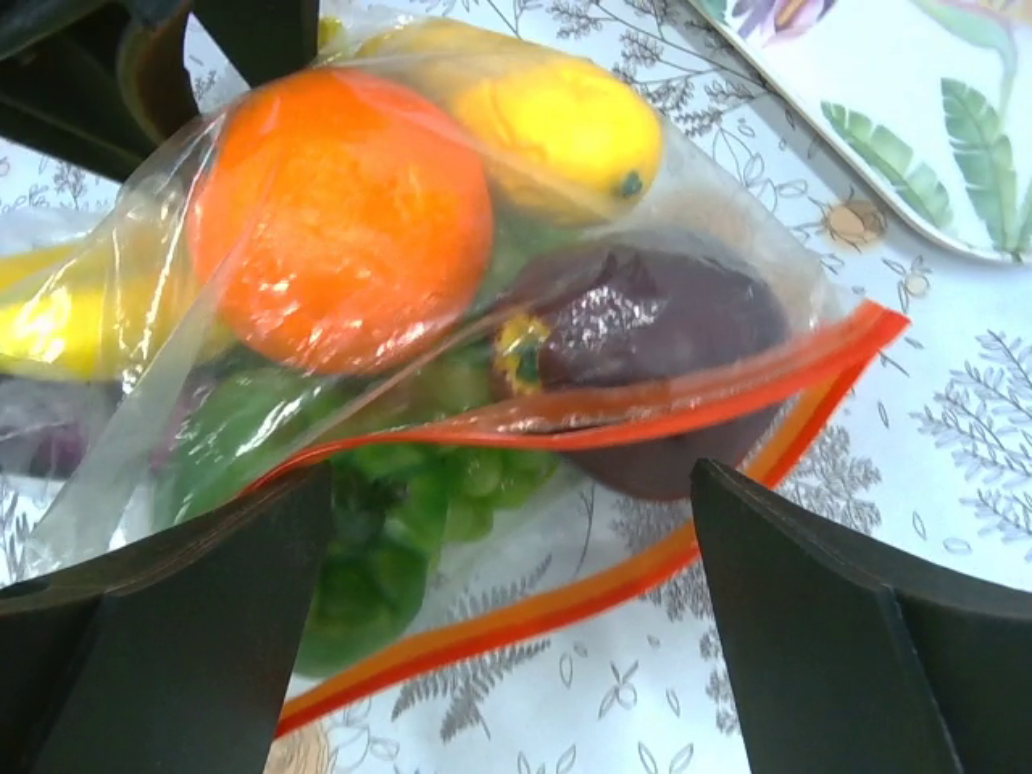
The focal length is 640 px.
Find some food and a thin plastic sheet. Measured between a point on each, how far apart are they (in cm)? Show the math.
Food: at (342, 202), depth ~ 14.8 cm
Thin plastic sheet: at (436, 265), depth ~ 15.0 cm
Difference in the image plane ~ 2.6 cm
Depth difference = 15.0 - 14.8 = 0.2 cm
Total distance = sqrt(difference in the image plane**2 + depth difference**2) = sqrt(2.6**2 + 0.2**2) = 2.6 cm
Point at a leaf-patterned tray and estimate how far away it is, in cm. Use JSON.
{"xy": [915, 87], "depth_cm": 22.2}
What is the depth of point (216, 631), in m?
0.091
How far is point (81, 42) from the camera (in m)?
0.136
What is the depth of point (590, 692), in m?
0.209
